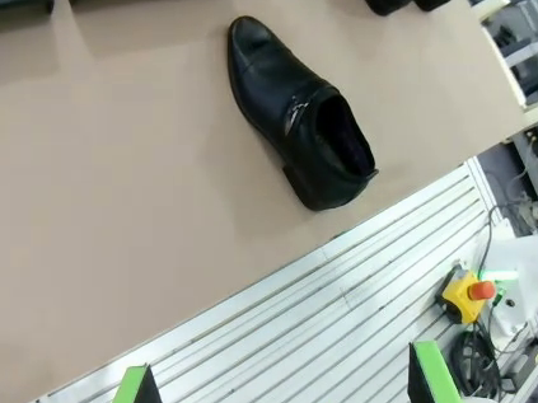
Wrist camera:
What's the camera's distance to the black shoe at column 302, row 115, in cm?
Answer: 50.5 centimeters.
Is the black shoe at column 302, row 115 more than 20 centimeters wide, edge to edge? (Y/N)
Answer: N.
